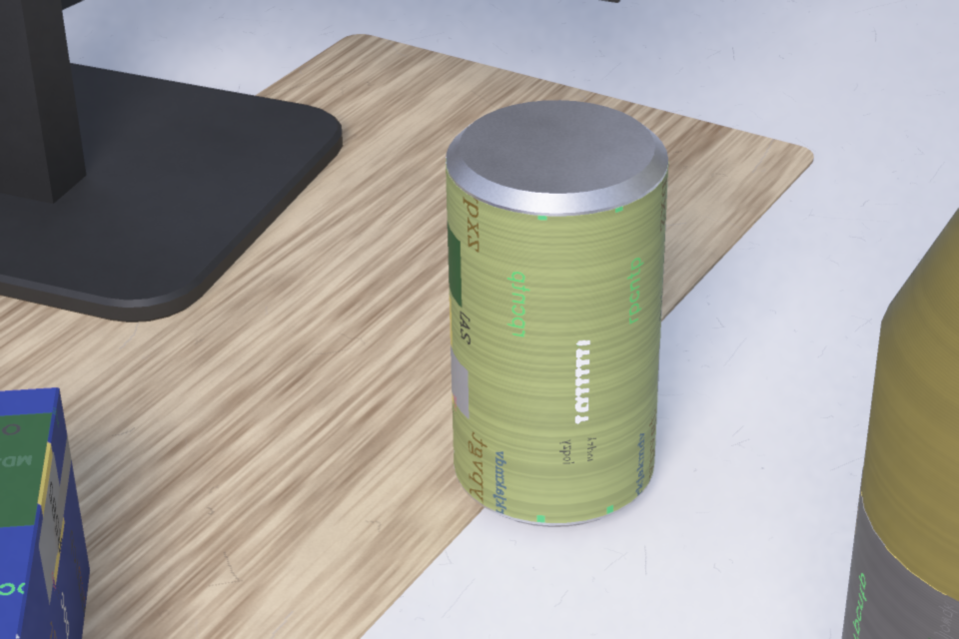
Comparing the spot at pixel (x=480, y=173) and the spot at pixel (x=12, y=290), the more distant object is the spot at pixel (x=12, y=290).
The spot at pixel (x=16, y=509) and the can at (x=555, y=309) are 16cm apart.
The camera sees the can at (x=555, y=309) at a depth of 55cm.
